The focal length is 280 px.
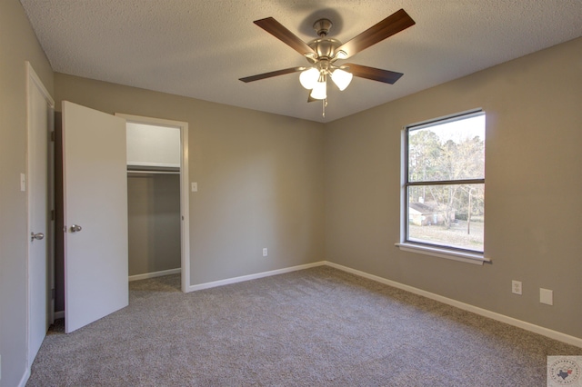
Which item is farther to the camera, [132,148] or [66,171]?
[132,148]

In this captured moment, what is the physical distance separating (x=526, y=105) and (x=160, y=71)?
345cm

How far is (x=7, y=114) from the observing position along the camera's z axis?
1.63 metres

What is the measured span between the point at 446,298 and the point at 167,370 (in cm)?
281

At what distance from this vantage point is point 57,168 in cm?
280

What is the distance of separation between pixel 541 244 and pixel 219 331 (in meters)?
2.90

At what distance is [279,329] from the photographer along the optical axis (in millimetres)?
2525

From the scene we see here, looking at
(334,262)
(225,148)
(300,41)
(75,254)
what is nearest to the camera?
(300,41)

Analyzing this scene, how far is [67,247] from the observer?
2.51 m

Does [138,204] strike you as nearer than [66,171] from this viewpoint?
No

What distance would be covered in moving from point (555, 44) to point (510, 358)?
252cm

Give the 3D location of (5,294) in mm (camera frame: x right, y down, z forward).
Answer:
(-1599, 569, 1574)

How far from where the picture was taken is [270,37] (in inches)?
86.9

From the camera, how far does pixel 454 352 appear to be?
84.7 inches

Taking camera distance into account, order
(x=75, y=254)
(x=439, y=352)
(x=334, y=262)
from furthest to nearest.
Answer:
(x=334, y=262), (x=75, y=254), (x=439, y=352)

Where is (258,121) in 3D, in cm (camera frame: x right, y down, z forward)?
(-47, -106, 411)

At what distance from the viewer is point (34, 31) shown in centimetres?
210

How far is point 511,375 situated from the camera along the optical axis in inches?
73.5

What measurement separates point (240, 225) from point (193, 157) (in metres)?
1.12

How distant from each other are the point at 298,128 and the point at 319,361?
3.36 meters

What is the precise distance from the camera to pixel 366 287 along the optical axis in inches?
143

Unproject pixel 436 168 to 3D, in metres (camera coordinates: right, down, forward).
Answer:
(1.71, -0.29, 3.31)
